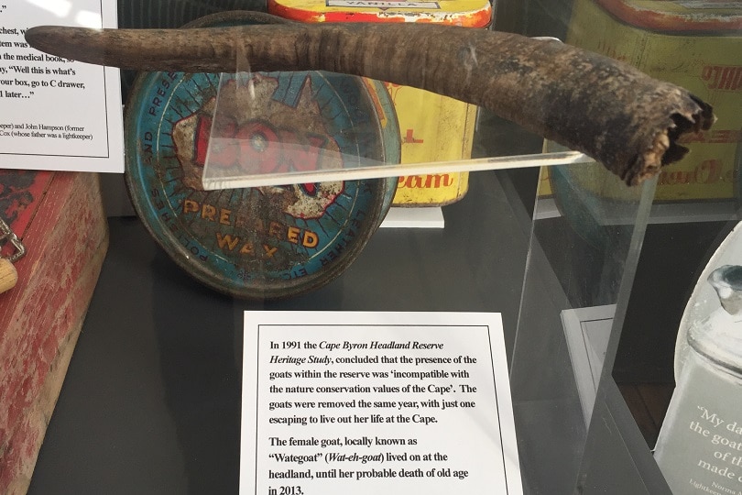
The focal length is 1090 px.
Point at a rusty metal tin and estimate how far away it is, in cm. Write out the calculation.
Pixel: (260, 214)
Edge pixels: (128, 165), (392, 195)
Size in the image = √((392 - 128)² + (195 - 165)²) = 266 px
Physical size ≈ 13.7 cm
Depth = focal length × physical size / size in the image = 1090 × 13.7 / 266 = 56.1 cm
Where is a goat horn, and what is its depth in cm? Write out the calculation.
Pixel: (438, 65)
Edge pixels: (26, 32), (713, 120)
Size in the image = √((713 - 26)² + (120 - 32)²) = 693 px
Physical size ≈ 25.6 cm
Depth = focal length × physical size / size in the image = 1090 × 25.6 / 693 = 40.3 cm
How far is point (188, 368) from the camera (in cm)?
54.9
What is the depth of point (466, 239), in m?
0.630
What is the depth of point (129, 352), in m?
0.557
